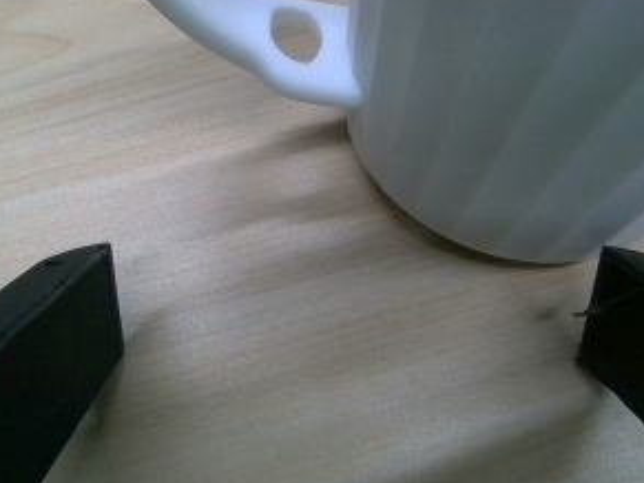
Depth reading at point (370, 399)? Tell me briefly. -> Looks like 93 mm.
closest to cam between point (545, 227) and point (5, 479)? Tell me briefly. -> Looks like point (5, 479).
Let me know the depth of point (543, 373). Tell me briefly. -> 96 mm.
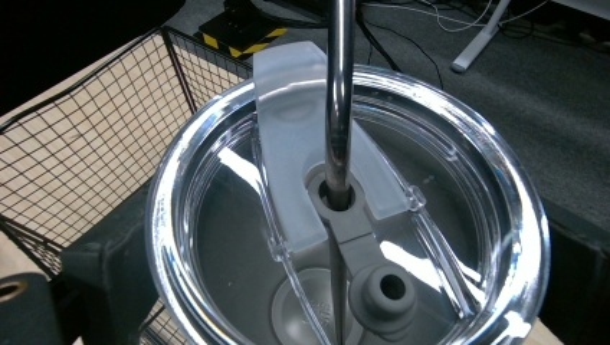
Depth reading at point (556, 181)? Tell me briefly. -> Looks like 1124 mm.
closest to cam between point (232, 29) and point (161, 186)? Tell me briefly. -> Looks like point (161, 186).
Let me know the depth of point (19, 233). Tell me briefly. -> 253 mm.
